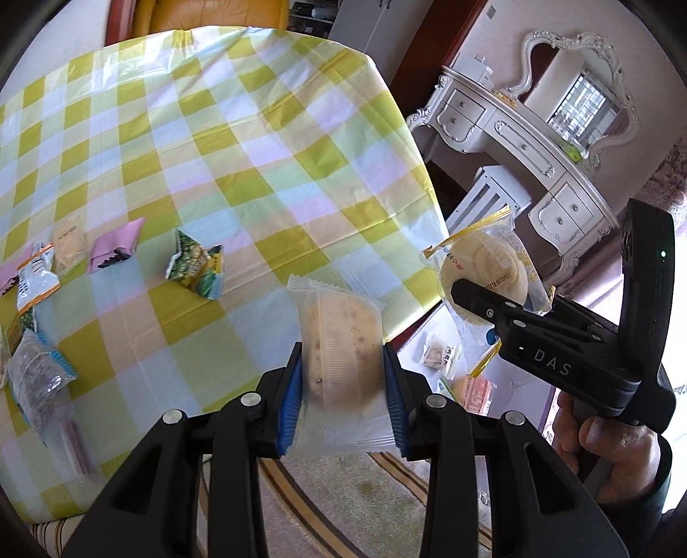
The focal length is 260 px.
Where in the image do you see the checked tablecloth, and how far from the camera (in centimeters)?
[223, 141], 30.2 centimeters

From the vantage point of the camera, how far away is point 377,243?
0.301 metres

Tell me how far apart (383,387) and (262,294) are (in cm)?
15.1

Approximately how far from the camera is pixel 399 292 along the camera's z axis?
0.274 meters

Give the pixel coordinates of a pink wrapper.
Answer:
[116,244]

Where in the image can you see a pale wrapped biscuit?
[69,247]

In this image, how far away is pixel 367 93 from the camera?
0.291 m

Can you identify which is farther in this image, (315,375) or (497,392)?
(497,392)

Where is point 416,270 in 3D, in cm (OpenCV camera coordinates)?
(8.3, -1.7, 30.0)

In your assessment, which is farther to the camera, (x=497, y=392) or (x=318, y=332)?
(x=497, y=392)

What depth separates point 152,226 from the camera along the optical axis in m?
0.216

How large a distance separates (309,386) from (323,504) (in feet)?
0.284

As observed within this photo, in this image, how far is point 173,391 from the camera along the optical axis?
0.512 ft

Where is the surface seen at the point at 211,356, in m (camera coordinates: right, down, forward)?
(-0.103, 0.055, 0.181)

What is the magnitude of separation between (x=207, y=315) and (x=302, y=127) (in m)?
0.288

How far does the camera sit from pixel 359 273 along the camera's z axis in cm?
26.9

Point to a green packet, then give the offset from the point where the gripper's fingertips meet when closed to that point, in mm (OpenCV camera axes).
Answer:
(196, 268), offset (-118, -48, 56)

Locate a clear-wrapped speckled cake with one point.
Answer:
(339, 344)

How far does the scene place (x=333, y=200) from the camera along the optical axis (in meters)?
0.314

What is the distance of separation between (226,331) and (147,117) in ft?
1.275

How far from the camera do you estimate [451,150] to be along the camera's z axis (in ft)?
5.243

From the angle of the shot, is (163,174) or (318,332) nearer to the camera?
(318,332)
